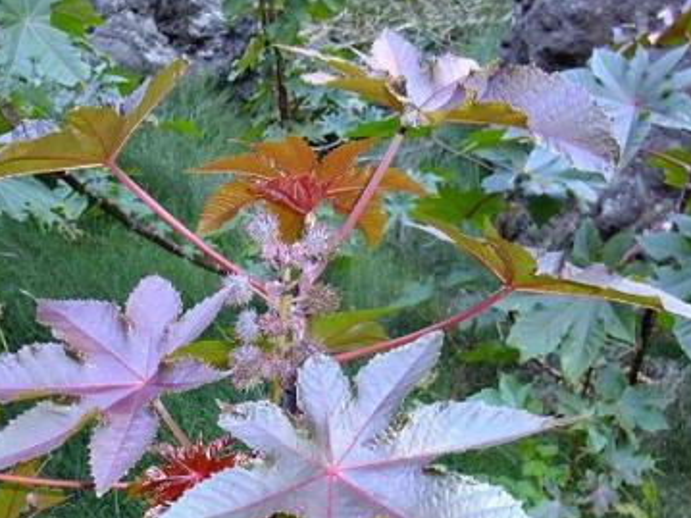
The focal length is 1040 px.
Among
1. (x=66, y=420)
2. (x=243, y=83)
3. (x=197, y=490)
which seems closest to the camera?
(x=197, y=490)

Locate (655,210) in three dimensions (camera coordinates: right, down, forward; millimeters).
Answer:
(659, -100, 2279)

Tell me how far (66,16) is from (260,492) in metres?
1.30

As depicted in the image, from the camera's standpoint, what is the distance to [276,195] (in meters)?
0.74

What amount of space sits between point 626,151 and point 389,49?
66 centimetres

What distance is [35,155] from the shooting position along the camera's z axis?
70 centimetres

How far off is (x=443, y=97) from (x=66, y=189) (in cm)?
164

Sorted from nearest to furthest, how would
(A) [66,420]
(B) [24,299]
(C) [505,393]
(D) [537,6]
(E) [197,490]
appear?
1. (E) [197,490]
2. (A) [66,420]
3. (C) [505,393]
4. (B) [24,299]
5. (D) [537,6]

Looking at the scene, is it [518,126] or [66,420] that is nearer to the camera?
[66,420]

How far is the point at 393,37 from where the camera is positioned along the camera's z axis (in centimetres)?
85

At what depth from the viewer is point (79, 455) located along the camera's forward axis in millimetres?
1766

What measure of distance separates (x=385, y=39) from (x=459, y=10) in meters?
4.28

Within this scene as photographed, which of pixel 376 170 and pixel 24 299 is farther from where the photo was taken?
pixel 24 299

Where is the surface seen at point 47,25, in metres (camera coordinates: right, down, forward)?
(-0.45, -0.35, 1.59)

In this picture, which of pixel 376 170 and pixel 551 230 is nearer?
pixel 376 170

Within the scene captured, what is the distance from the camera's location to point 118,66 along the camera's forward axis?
3.13 metres

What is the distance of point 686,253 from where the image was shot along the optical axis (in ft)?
5.13

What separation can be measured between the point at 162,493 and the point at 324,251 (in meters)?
0.18

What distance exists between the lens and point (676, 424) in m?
1.94

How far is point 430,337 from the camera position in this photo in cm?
64

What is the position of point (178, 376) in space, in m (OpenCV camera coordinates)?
(-0.11, 0.08, 0.68)

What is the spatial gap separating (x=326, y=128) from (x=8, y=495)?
1818 millimetres

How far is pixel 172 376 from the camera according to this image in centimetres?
68
